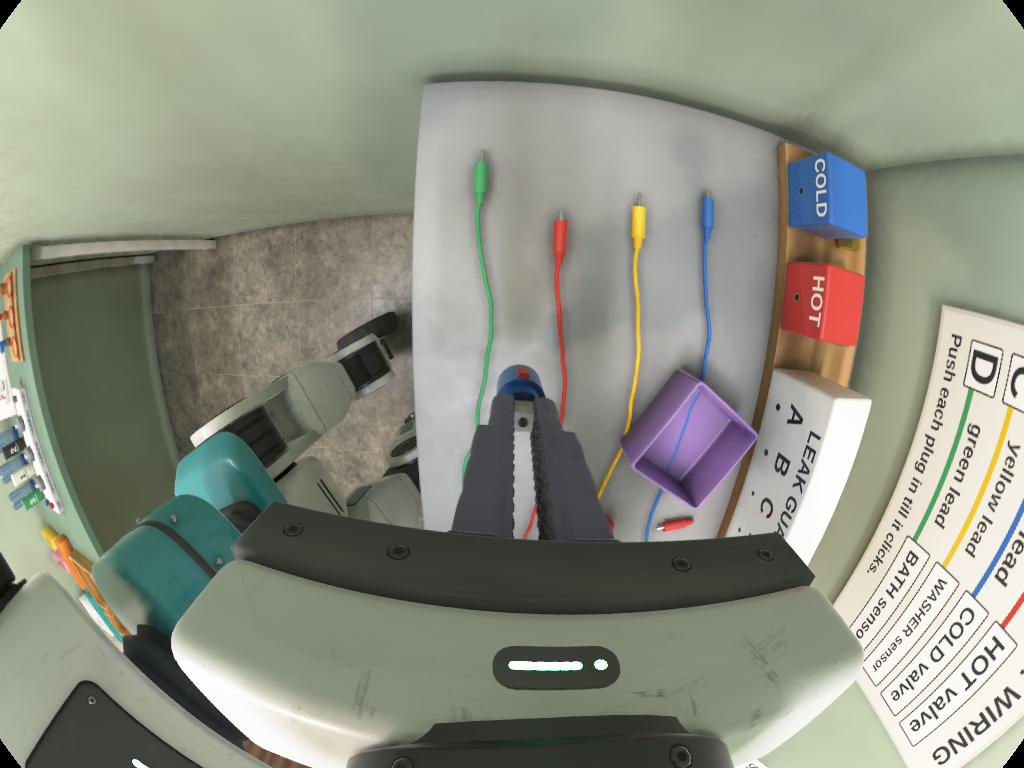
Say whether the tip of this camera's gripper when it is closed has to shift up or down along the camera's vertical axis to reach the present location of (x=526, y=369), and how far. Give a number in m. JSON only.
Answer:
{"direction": "up", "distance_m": 0.027}

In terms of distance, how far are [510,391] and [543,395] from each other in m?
0.021

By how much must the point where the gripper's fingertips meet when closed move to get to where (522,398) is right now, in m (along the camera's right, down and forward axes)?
(0.000, -0.010, 0.002)

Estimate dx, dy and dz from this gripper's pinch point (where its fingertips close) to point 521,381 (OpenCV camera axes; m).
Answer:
(0.000, -0.019, 0.012)

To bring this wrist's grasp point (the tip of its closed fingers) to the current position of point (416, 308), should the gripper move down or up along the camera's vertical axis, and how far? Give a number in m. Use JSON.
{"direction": "up", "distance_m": 0.086}

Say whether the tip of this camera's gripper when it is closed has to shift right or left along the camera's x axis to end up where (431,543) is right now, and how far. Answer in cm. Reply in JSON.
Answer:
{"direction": "left", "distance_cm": 2.2}

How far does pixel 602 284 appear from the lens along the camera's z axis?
0.320 metres

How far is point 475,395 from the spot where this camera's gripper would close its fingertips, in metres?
0.148

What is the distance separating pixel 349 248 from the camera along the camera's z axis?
1.102m

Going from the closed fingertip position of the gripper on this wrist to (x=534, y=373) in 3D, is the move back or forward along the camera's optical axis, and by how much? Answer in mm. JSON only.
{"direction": "forward", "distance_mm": 35}

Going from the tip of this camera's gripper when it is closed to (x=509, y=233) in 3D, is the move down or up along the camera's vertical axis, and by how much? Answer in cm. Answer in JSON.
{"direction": "up", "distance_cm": 14.8}

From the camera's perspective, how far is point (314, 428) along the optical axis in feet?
1.821

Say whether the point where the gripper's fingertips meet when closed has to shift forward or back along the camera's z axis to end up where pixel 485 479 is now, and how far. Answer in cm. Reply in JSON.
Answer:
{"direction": "back", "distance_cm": 9.1}

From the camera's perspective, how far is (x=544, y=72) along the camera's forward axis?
0.260 metres

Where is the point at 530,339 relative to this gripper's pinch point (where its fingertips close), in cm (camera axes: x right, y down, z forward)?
(1.1, -5.8, 12.7)

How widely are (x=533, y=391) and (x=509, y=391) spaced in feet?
0.045

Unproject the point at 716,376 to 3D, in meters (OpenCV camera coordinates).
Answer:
(0.208, -0.008, 0.344)

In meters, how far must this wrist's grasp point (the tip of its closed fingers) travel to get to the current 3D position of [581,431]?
0.168

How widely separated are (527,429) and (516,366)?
0.063 meters

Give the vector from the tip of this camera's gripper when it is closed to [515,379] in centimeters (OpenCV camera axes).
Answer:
(-0.4, -2.1, 1.1)
